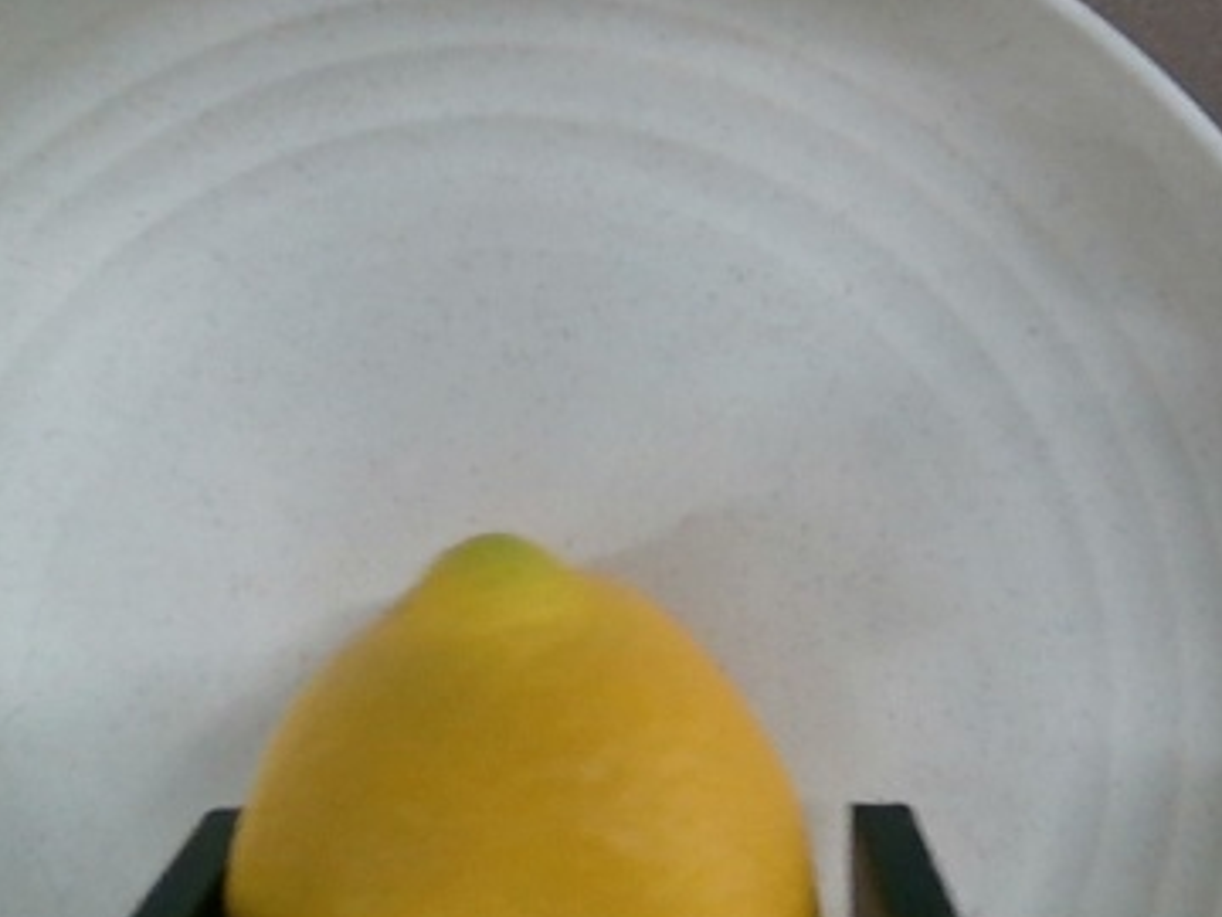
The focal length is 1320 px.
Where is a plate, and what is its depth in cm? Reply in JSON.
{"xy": [911, 307], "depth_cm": 16.5}
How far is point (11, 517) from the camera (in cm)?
16.4
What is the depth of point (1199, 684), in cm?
16.3
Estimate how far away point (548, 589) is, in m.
0.142
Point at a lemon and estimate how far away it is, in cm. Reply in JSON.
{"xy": [531, 884], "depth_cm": 11.7}
